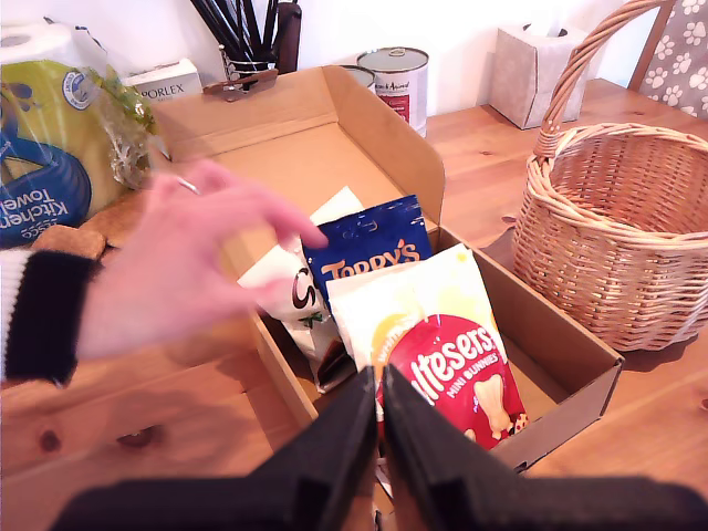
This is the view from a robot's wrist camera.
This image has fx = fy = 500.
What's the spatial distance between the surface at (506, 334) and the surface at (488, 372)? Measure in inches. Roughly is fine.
Looks like 5 in.
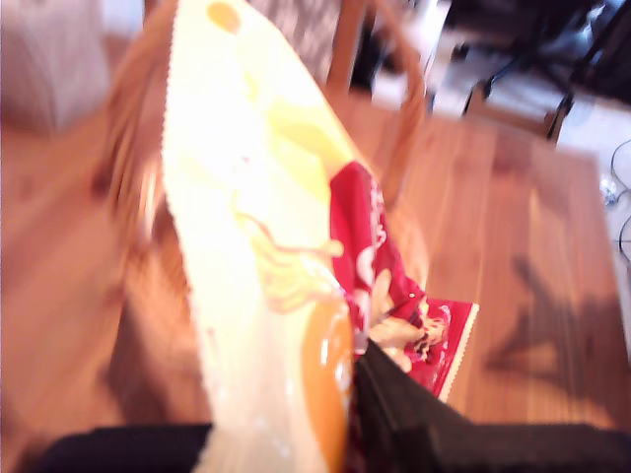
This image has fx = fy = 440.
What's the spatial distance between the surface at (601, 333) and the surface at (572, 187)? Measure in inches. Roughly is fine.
Looks like 8 in.
